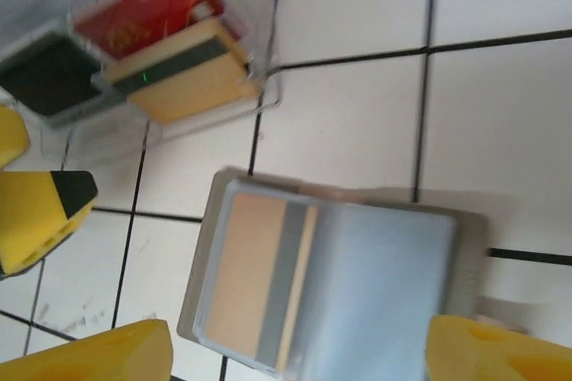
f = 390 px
If the image is cropped to the columns between its right edge and the orange-tan card near (245, 274)'s center, is the red card near (147, 17)'s center inside the crop? -> No.
Would a robot be mistaken if it reported that the orange-tan card near (245, 274) appears right of the red card near (147, 17) in the camera image? -> No.
Once the picture is rotated 180 degrees, which would have the smaller top-origin y pixel value, the red card near (147, 17) or the orange-tan card near (245, 274)? -> The orange-tan card.
If the orange-yellow card near (186, 76) were shoved straight toward the black card near (41, 76), which way would it slide in the camera's view, left or right? -> Left.
If the robot visits the black card near (41, 76) first and then the orange-yellow card near (186, 76), which way does it travel between them, left or right? -> Right.
If the image is read out row by row starting from the top, is the red card near (147, 17) reached before the orange-tan card near (245, 274)? -> Yes.
